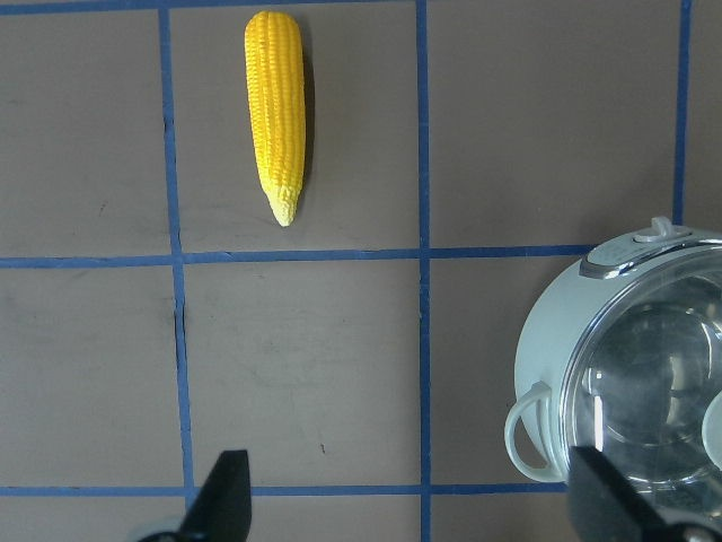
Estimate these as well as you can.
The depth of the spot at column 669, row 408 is 44.8cm.
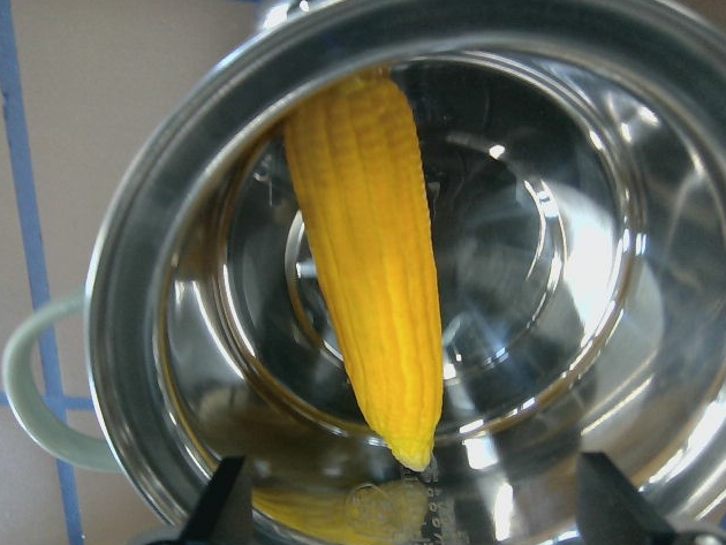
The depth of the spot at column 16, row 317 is 30.3cm.
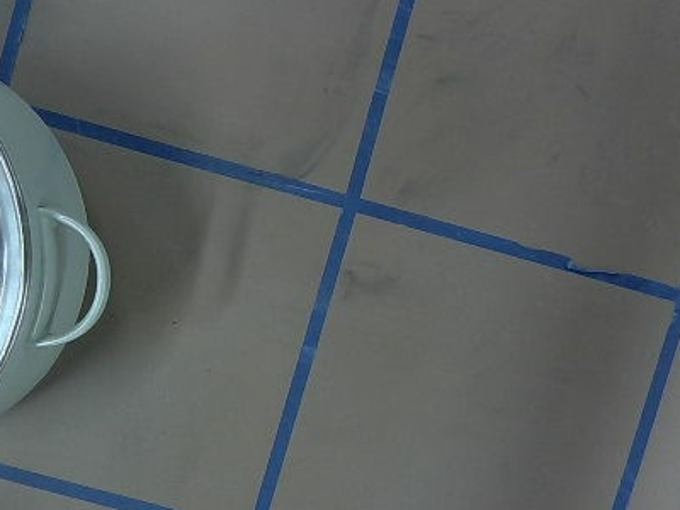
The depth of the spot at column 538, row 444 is 54.6cm.
